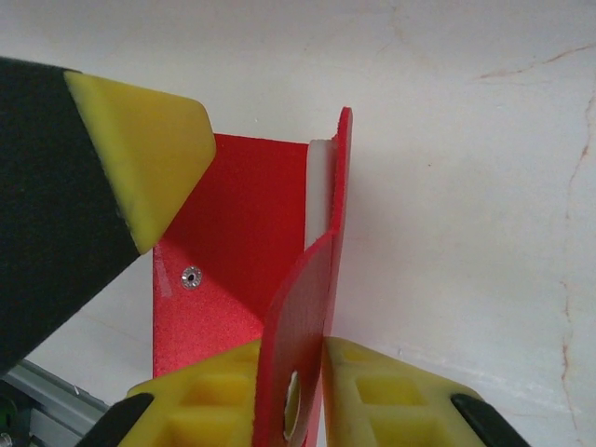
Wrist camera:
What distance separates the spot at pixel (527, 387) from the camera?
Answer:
13.9 centimetres
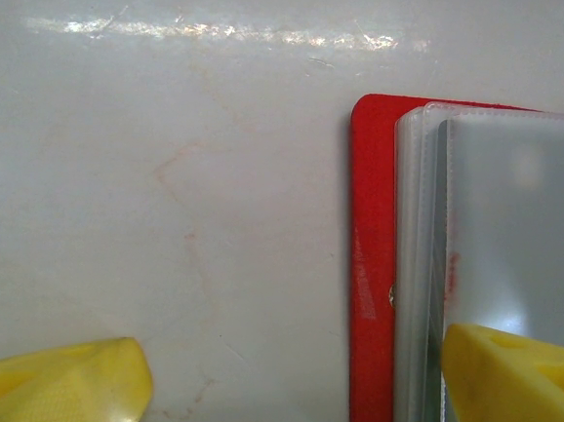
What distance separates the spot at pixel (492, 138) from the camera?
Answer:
10.3 centimetres
